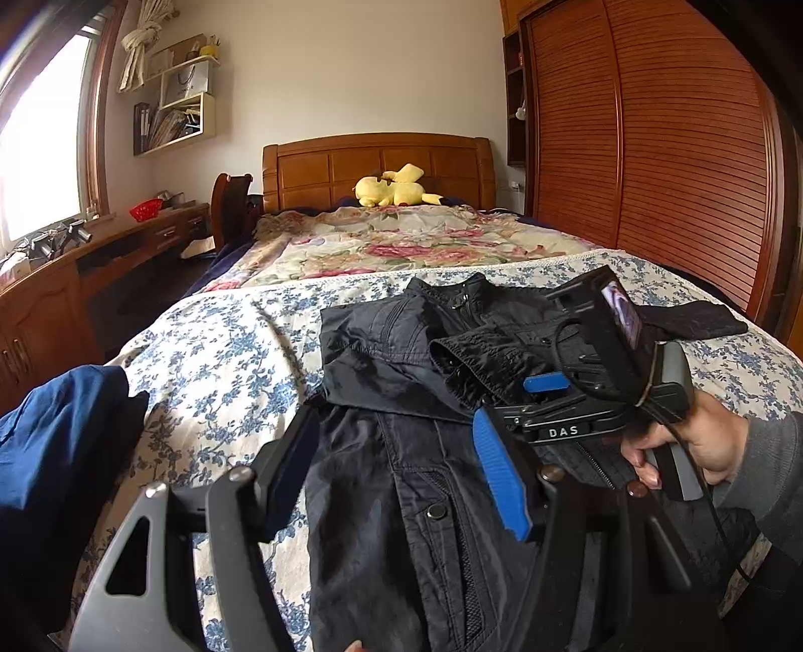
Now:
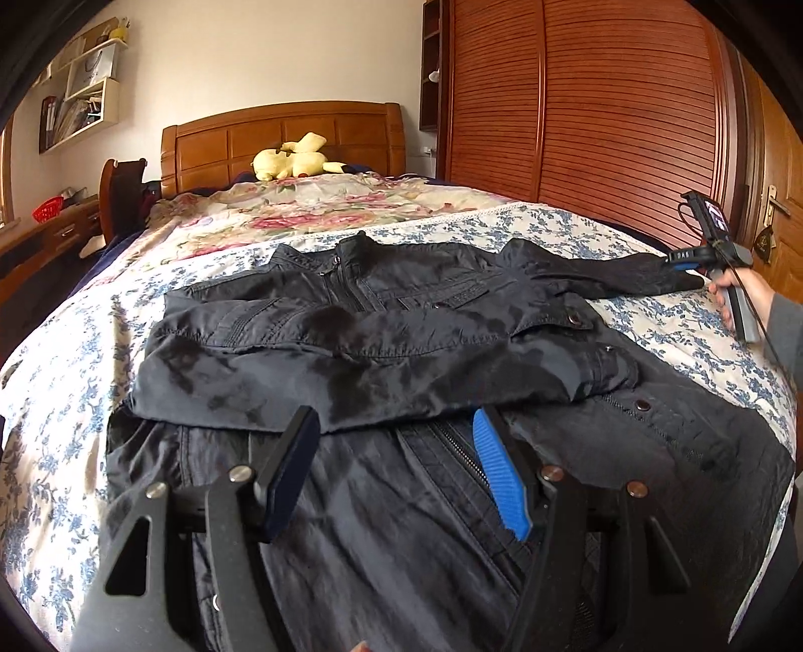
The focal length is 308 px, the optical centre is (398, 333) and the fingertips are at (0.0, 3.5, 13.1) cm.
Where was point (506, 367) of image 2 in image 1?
[594, 393]
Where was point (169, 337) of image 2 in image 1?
[347, 349]
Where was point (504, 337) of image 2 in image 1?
[594, 368]
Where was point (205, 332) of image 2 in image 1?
[374, 347]
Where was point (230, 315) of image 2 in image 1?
[392, 336]
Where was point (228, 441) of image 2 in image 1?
[418, 423]
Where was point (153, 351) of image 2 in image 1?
[336, 358]
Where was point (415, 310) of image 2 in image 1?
[529, 343]
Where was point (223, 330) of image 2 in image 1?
[390, 347]
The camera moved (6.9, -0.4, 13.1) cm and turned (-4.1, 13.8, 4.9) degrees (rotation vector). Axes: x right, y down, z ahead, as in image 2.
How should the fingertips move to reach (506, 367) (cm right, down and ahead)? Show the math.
In image 1: (594, 393)
Lens distortion: too large to triangulate
Depth by eye ≈ 22.8 cm
Right of the camera ≈ 8.4 cm
Down from the camera ≈ 2.6 cm
Offset = (right, down, depth) − fingertips = (8.4, 2.6, 22.8) − (0.0, 3.5, 13.1) = (8.4, -0.9, 9.7) cm
Between the fingers? no
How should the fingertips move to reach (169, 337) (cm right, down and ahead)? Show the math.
In image 1: (347, 349)
Lens distortion: too large to triangulate
Depth by eye ≈ 24.8 cm
Right of the camera ≈ -23.1 cm
Down from the camera ≈ 0.5 cm
Offset = (right, down, depth) − fingertips = (-23.1, 0.5, 24.8) − (0.0, 3.5, 13.1) = (-23.1, -3.0, 11.7) cm
Between the fingers? no
